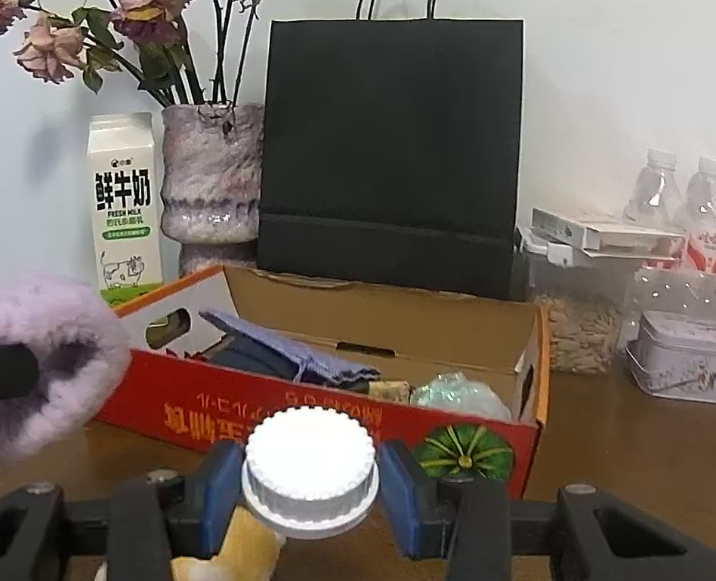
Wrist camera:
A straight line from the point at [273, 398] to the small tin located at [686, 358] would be 0.381 m long.
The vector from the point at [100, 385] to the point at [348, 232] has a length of 0.366 m.
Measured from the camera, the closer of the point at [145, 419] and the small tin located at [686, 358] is the point at [145, 419].
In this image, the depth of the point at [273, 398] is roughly 0.323 m.
